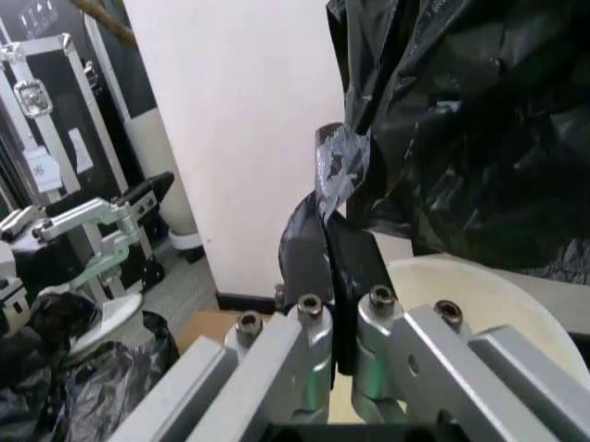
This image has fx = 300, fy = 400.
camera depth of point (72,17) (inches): 50.3
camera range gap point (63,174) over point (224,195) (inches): 8.4
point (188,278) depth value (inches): 48.0
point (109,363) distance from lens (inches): 29.5
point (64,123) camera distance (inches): 39.1
